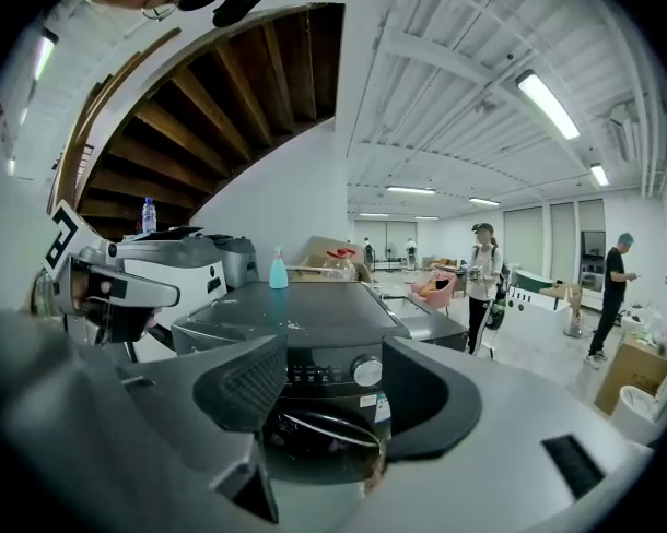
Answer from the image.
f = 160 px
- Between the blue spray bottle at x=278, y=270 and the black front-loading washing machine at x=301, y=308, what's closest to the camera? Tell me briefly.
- That would be the black front-loading washing machine.
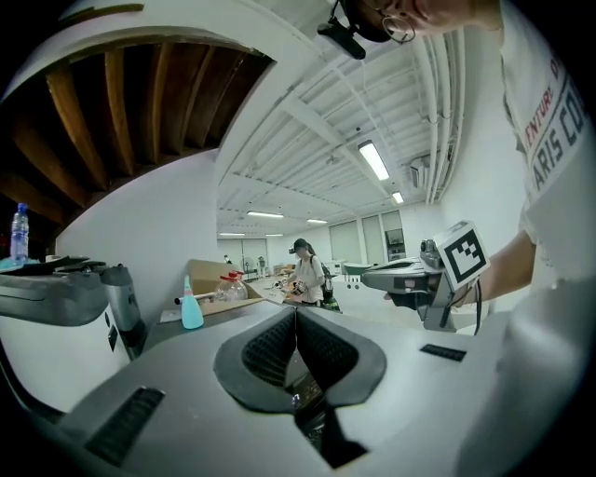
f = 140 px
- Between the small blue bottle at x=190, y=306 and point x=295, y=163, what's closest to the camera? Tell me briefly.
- That would be the small blue bottle at x=190, y=306.
